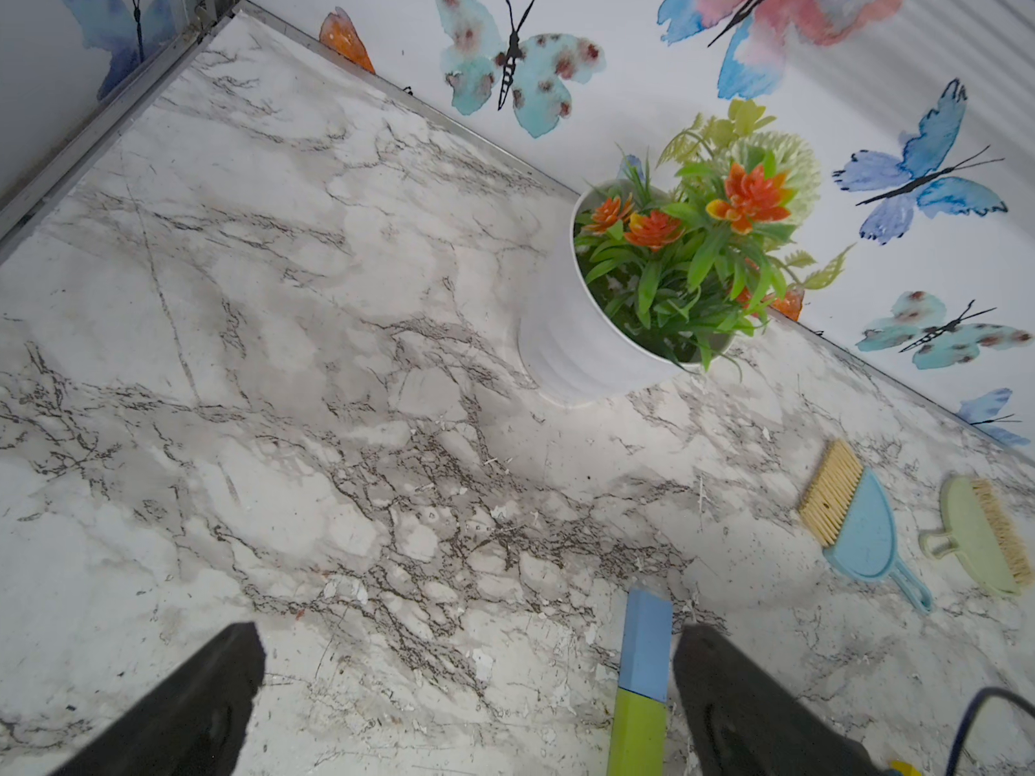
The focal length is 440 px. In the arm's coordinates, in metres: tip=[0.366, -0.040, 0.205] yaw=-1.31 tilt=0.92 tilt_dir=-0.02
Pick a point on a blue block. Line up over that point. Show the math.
Blue block: pixel (647, 626)
Going straight down, the gripper lands at: (355, 612)
Offset right in the image: about 0.200 m
Offset up in the image: about -0.012 m
Image right, in the arm's axes = (cos(yaw), sin(yaw)) = (cos(-1.31), sin(-1.31)) = (0.258, -0.966)
Image up, in the arm's axes = (-sin(yaw), cos(yaw)) = (0.966, 0.258)
Move = offset right * image right + offset up * image up = 0.200 * (0.258, -0.966) + (-0.012) * (0.966, 0.258) = (0.040, -0.196) m
Goal = tip + move = (0.366, -0.040) + (0.040, -0.196) = (0.406, -0.236) m
Distance to move = sqrt(0.040^2 + (-0.196)^2) = 0.200 m
Lined up already (within 0.02 m)? 0.200 >= 0.02, so no
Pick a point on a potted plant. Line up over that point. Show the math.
Potted plant: pixel (664, 276)
Going straight down, the gripper lands at: (355, 612)
Offset right in the image: about 0.129 m
Offset up in the image: about 0.154 m
Image right, in the arm's axes = (cos(yaw), sin(yaw)) = (cos(-1.31), sin(-1.31)) = (0.258, -0.966)
Image up, in the arm's axes = (-sin(yaw), cos(yaw)) = (0.966, 0.258)
Move = offset right * image right + offset up * image up = 0.129 * (0.258, -0.966) + 0.154 * (0.966, 0.258) = (0.182, -0.085) m
Goal = tip + move = (0.366, -0.040) + (0.182, -0.085) = (0.548, -0.125) m
Distance to move = sqrt(0.182^2 + (-0.085)^2) = 0.201 m
Lined up already (within 0.02 m)? 0.201 >= 0.02, so no
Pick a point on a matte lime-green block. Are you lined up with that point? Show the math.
Matte lime-green block: pixel (638, 734)
Going straight down, the gripper lands at: (355, 612)
Offset right in the image: about 0.182 m
Offset up in the image: about -0.069 m
Image right, in the arm's axes = (cos(yaw), sin(yaw)) = (cos(-1.31), sin(-1.31)) = (0.258, -0.966)
Image up, in the arm's axes = (-sin(yaw), cos(yaw)) = (0.966, 0.258)
Move = offset right * image right + offset up * image up = 0.182 * (0.258, -0.966) + (-0.069) * (0.966, 0.258) = (-0.020, -0.194) m
Goal = tip + move = (0.366, -0.040) + (-0.020, -0.194) = (0.346, -0.234) m
Distance to move = sqrt((-0.020)^2 + (-0.194)^2) = 0.195 m
Lined up (within 0.02 m)? 0.195 >= 0.02, so no
